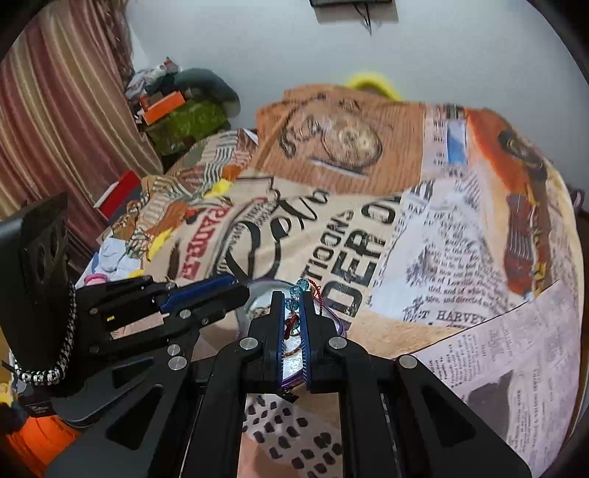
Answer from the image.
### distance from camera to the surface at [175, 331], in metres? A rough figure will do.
0.11 metres

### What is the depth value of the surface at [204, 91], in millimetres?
1191 millimetres

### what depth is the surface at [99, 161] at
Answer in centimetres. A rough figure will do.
113 centimetres

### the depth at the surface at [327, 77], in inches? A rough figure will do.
40 inches

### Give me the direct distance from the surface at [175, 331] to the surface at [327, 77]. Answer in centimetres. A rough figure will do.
137 centimetres

